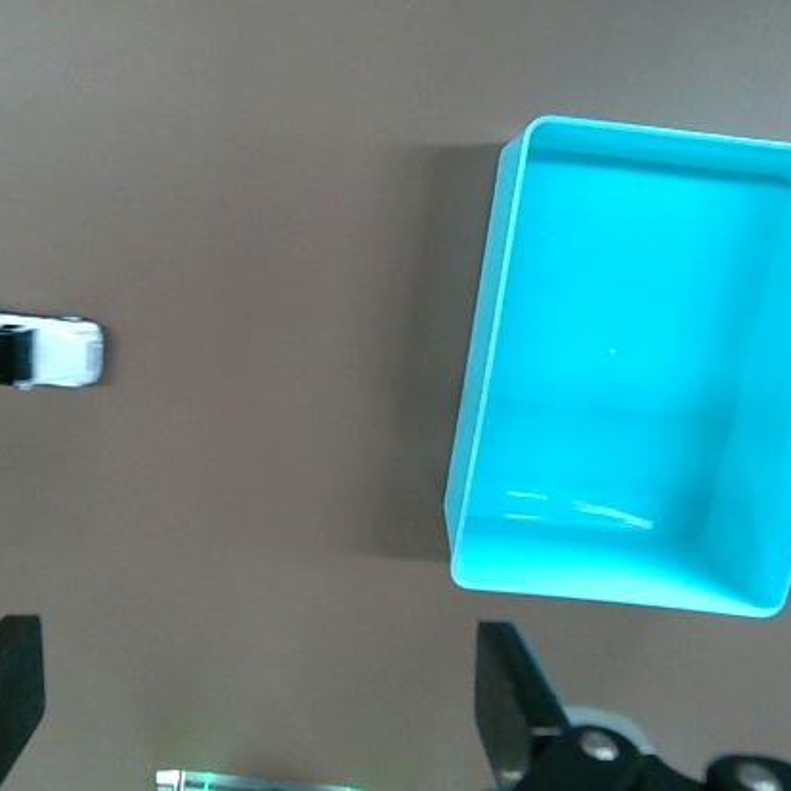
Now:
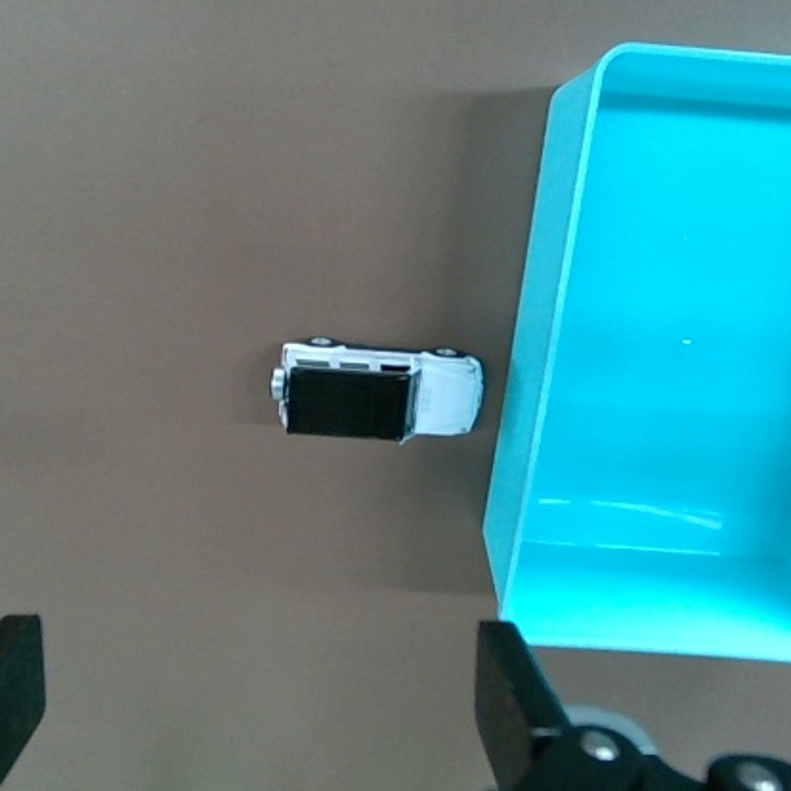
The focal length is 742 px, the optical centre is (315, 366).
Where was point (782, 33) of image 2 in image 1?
[681, 108]
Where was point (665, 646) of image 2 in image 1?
[584, 595]
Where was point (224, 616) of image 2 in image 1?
[223, 575]
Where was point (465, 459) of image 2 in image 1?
[428, 446]
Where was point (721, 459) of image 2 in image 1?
[640, 451]
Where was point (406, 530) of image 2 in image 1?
[378, 504]
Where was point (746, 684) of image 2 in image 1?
[665, 648]
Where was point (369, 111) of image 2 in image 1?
[355, 158]
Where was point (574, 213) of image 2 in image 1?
[509, 242]
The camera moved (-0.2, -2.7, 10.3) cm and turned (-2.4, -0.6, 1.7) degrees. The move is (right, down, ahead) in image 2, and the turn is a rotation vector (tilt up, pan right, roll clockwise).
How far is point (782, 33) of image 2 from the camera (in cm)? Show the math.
Same point in image 1: (681, 108)
Lens distortion: small
Corrected for the turn = (681, 108) rotated by (2.4, 0.6, -1.7) degrees = (688, 60)
Shift in x = 688 - 782 = -94 px
Pixels from centre = 688 - 315 = 373 px
Depth = (focal length * move right - pixels from centre * move ahead) / shift = (742 * (-0.2) - 373 * 10.3) / (-94) = (-148.4 - 3841.9) / (-94) = -3990.3 / (-94) = 42.5 cm
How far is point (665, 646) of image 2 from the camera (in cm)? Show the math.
Same point in image 1: (584, 595)
Lens distortion: small
Corrected for the turn = (584, 595) rotated by (2.4, 0.6, -1.7) degrees = (596, 554)
Shift in y = 554 - 646 = -92 px
Pixels from centre = 554 - 366 = 188 px
Depth = (focal length * move down - pixels from centre * move ahead) / shift = (742 * (-2.7) - 188 * 10.3) / (-92) = (-2003.4 - 1936.4) / (-92) = -3939.8 / (-92) = 42.8 cm
